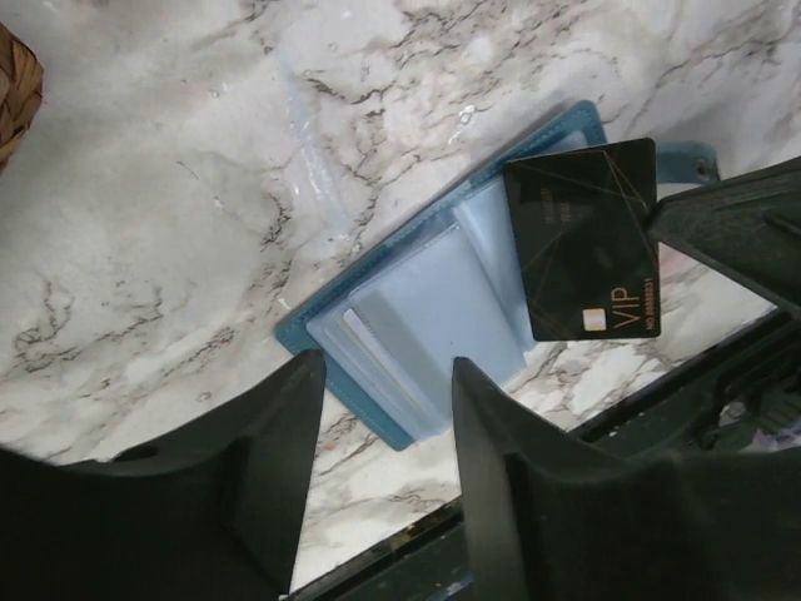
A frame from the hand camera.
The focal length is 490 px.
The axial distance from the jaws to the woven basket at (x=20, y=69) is 4.5 cm.
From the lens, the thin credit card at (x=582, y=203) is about 18.7 cm away.
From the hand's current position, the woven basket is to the left.
